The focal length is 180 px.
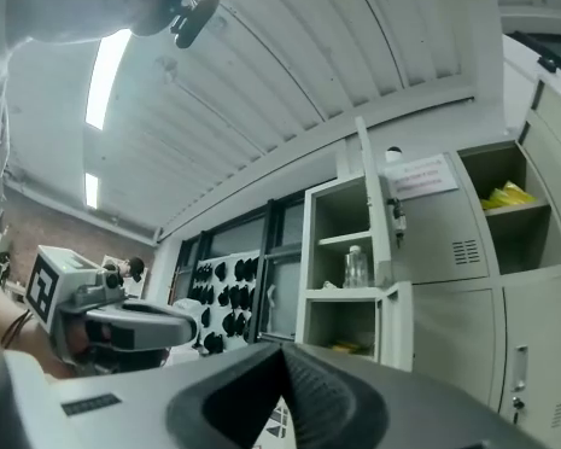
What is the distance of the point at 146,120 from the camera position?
156.3 cm

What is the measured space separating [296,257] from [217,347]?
4.809 ft

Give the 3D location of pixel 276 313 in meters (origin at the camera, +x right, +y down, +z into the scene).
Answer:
(-0.034, 0.818, 1.547)

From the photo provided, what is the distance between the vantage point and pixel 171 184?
2.52 m

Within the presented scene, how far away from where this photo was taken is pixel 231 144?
1.87 metres

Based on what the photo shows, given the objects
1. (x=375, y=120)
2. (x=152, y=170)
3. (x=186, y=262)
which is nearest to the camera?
(x=375, y=120)

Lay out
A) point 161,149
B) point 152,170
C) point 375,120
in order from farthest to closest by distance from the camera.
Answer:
point 152,170 → point 161,149 → point 375,120

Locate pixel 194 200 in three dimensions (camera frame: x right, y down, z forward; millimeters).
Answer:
(-1429, -420, 2903)

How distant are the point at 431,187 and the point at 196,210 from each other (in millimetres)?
2985

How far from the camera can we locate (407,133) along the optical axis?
1117mm

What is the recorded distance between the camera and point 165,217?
11.614 ft

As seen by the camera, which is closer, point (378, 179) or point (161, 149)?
point (378, 179)

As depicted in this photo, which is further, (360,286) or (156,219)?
(156,219)

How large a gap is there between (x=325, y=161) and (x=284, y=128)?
51.0 centimetres

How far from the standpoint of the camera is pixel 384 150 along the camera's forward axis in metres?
1.19

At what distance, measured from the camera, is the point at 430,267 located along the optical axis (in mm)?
393

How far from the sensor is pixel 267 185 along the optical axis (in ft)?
6.45

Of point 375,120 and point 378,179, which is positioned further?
point 375,120

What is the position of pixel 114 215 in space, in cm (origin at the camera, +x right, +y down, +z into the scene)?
(-382.8, -34.0, 336.4)

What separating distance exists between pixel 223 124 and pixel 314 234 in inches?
60.85

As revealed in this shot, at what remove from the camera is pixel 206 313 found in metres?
2.24

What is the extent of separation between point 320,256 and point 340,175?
80.9cm

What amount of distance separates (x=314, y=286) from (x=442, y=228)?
464 mm
